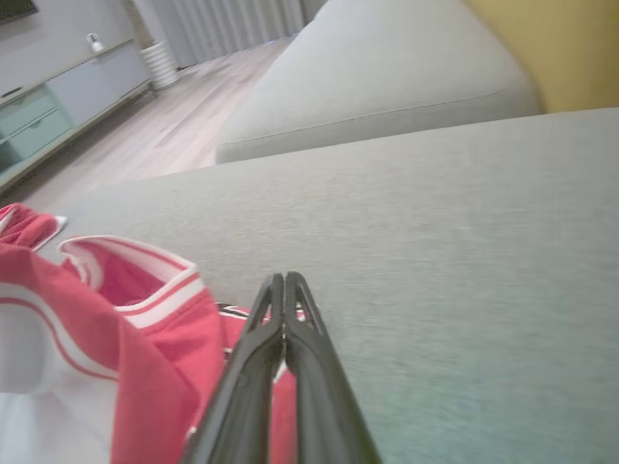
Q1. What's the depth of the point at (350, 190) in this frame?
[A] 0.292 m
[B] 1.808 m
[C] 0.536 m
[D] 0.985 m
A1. [A]

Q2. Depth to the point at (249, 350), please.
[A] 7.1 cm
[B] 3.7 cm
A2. [A]

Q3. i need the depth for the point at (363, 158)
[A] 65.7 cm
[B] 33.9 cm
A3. [B]

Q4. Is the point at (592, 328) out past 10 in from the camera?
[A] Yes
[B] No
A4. [B]

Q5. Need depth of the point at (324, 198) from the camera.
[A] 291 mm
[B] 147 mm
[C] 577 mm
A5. [A]

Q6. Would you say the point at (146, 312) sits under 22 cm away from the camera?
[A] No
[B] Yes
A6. [B]

